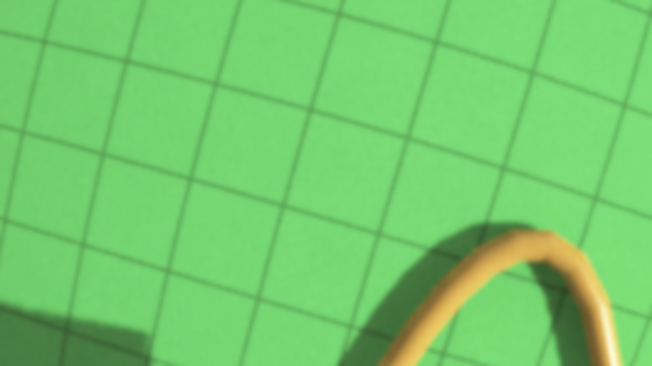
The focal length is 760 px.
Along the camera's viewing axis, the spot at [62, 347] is 141 millimeters out.
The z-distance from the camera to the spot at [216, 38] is 134 millimeters.
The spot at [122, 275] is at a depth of 139 millimeters.
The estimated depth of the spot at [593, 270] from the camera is 130 millimeters.
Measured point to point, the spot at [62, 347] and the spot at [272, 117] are 61 millimeters apart.
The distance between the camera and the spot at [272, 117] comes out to 134 millimeters.
